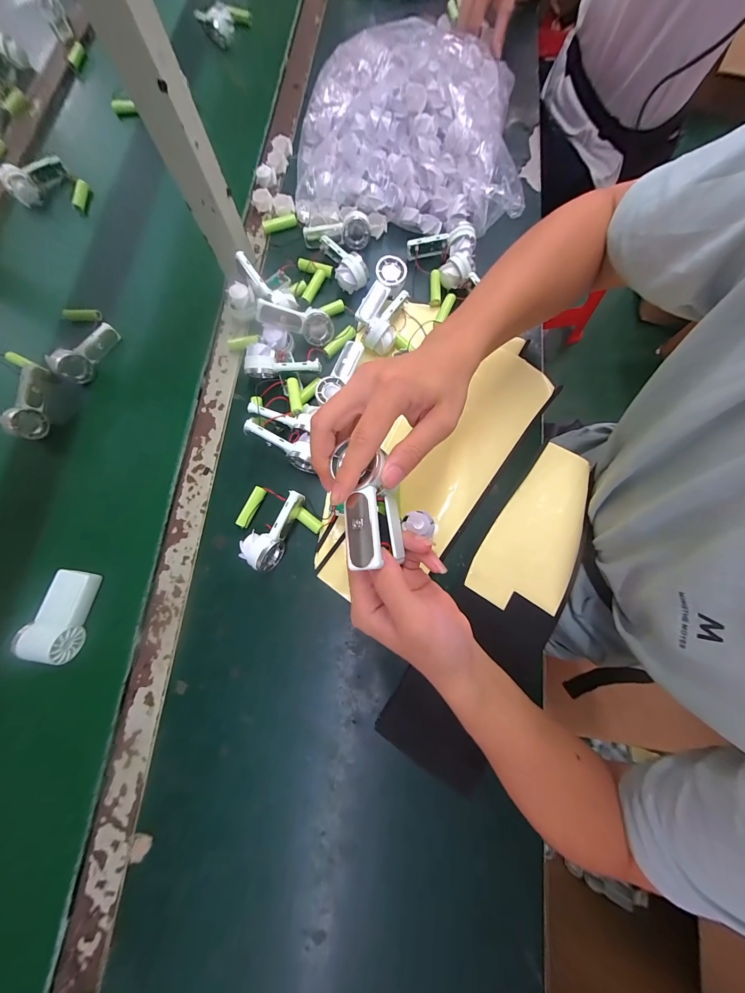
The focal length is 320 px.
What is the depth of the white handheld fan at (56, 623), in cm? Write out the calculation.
Edges: (91, 573), (32, 662)
Real size ≈ 11.8 cm
Apparent size = sqrt((91 - 32)^2 + (662 - 573)^2) = 107 px
Depth = focal length * real size / apparent size = 320 * 11.8 / 107 = 35.3 cm
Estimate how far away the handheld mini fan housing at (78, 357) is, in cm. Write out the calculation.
Edges: (53, 373), (119, 333)
Real size ≈ 10.4 cm
Apparent size = sqrt((119 - 53)^2 + (373 - 333)^2) = 77 px
Depth = focal length * real size / apparent size = 320 * 10.4 / 77 = 43.2 cm
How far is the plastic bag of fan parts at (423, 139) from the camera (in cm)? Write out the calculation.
Edges: (295, 192), (524, 192)
Real size ≈ 31.7 cm
Apparent size = 524 - 295 = 229 px
Depth = focal length * real size / apparent size = 320 * 31.7 / 229 = 44.3 cm
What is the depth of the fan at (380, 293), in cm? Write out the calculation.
Edges: (395, 256), (366, 324)
Real size ≈ 9.8 cm
Apparent size = sqrt((395 - 366)^2 + (324 - 256)^2) = 74 px
Depth = focal length * real size / apparent size = 320 * 9.8 / 74 = 42.4 cm
